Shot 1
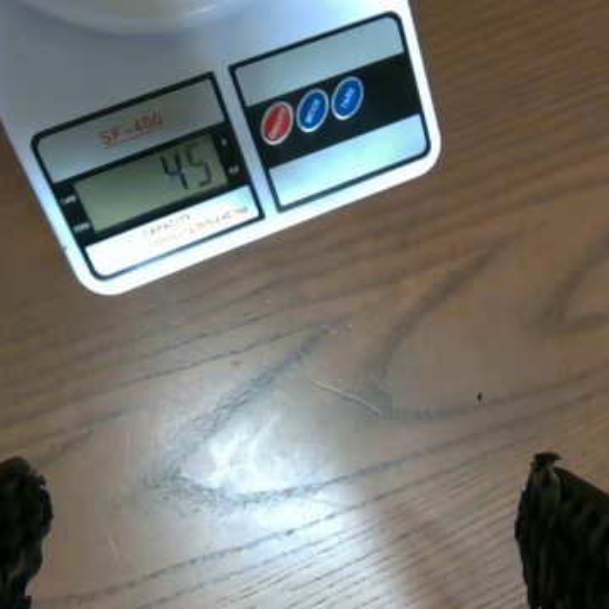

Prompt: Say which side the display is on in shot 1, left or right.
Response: Left

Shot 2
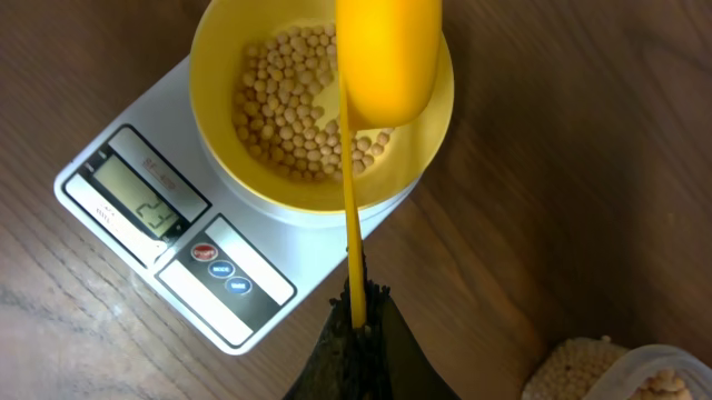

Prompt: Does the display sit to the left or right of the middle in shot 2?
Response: Left

